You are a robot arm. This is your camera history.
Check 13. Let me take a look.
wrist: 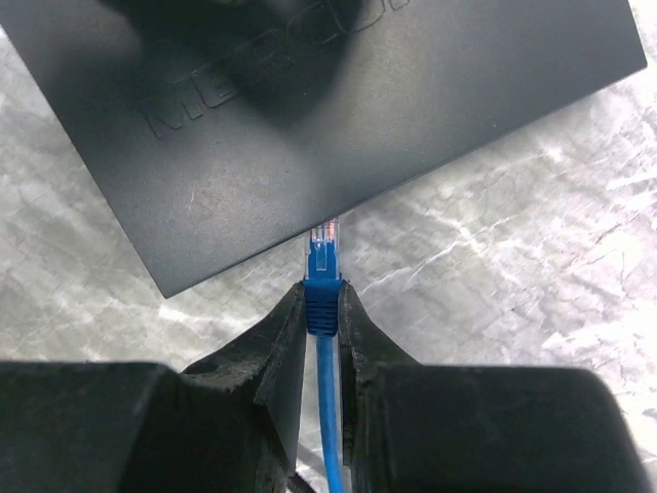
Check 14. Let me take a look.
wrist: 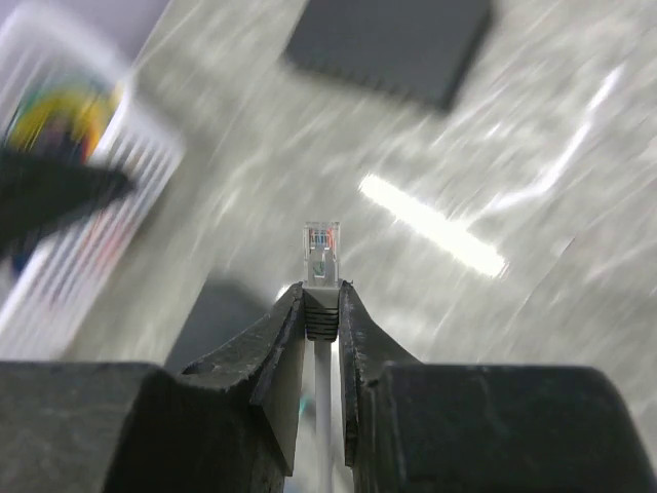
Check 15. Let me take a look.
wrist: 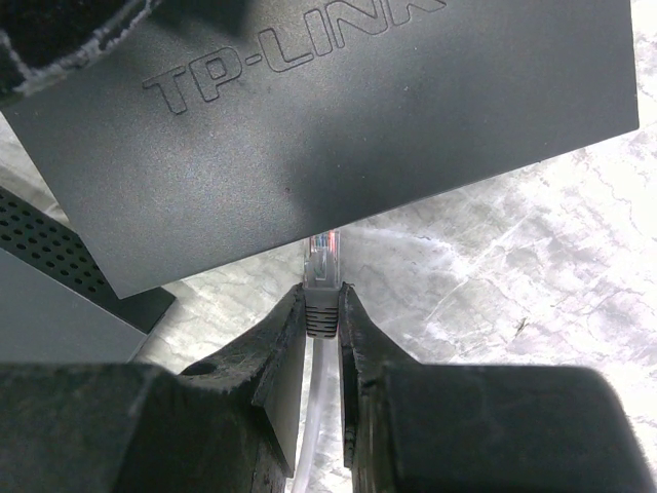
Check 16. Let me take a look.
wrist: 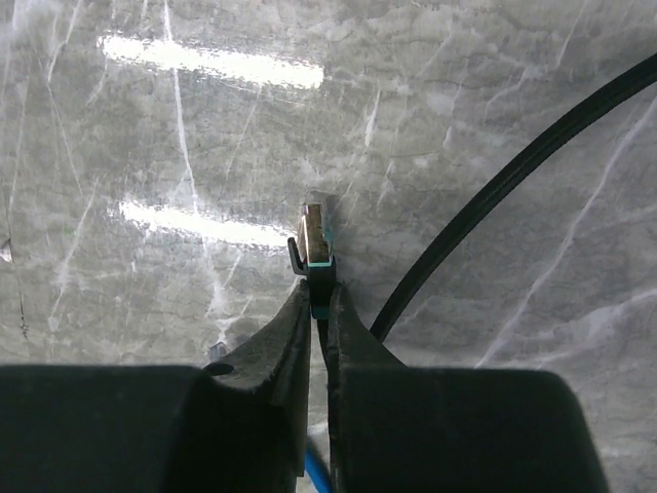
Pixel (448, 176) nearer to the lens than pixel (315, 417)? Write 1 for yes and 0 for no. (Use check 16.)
0
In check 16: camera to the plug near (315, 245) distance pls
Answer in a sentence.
It's roughly 5.4 inches from the lens.
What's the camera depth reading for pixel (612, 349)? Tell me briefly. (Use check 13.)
About 6.1 inches from the camera.
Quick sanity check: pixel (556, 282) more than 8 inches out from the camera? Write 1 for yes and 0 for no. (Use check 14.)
1
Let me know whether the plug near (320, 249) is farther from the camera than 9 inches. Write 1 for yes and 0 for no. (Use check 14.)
0
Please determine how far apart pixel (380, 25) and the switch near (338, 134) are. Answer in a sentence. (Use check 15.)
I'd say 1.1 inches.
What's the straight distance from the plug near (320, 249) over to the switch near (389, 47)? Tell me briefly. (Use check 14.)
Best guess: 9.7 inches.
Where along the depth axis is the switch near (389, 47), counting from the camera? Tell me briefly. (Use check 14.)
Approximately 12.7 inches.
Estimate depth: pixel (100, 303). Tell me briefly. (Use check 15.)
Looks like 5.2 inches.
